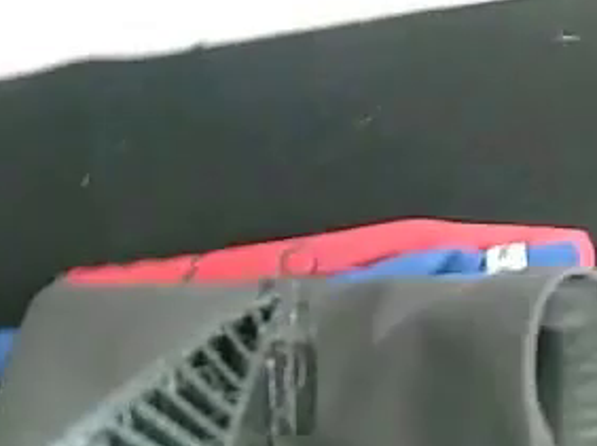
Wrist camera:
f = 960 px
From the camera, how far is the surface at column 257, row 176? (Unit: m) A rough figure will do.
0.36 meters
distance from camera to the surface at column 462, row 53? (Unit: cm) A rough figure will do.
39 centimeters
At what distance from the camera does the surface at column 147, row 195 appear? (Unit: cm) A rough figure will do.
36 centimeters
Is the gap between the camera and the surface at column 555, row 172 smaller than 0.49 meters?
yes
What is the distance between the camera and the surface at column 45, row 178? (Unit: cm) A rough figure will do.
36 centimeters
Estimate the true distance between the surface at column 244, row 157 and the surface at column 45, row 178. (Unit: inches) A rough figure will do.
3 inches
